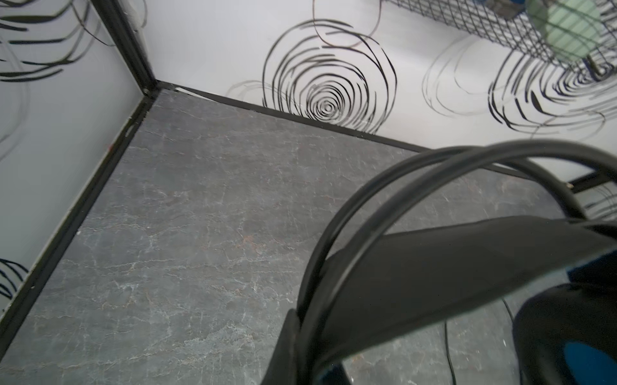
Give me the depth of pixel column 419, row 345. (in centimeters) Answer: 37.1cm
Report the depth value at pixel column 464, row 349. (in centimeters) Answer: 38.2cm
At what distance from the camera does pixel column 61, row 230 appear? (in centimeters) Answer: 37.6cm
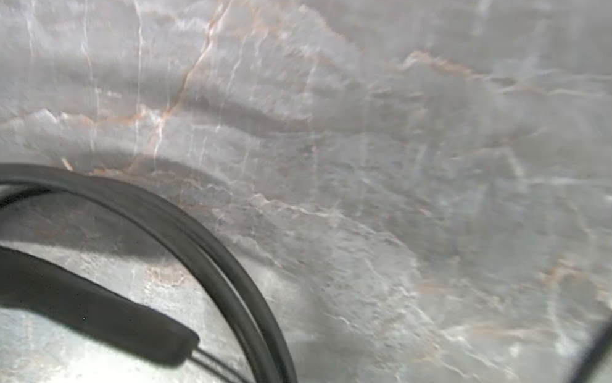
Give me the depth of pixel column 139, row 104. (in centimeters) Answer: 14.7cm
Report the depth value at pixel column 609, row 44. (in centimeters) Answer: 15.7cm
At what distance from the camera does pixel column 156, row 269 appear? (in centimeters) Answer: 14.8cm
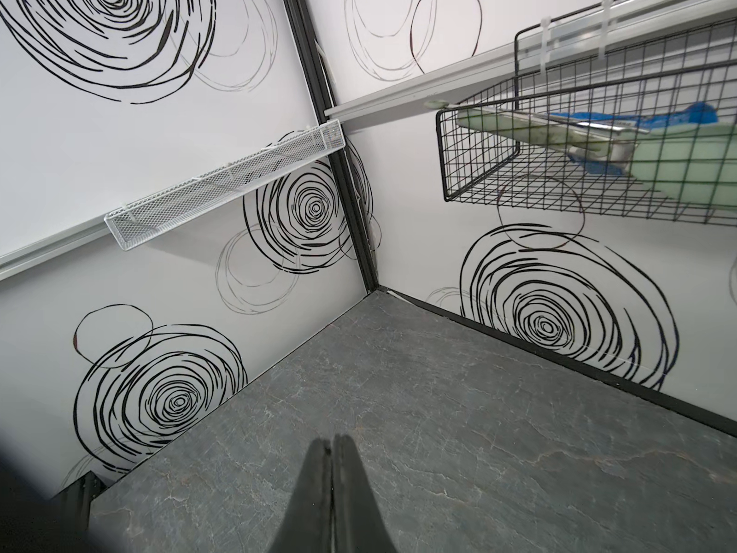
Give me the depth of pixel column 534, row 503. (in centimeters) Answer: 37.9cm
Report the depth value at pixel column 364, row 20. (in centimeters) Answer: 54.6cm
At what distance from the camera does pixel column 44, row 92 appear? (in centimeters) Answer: 40.4cm
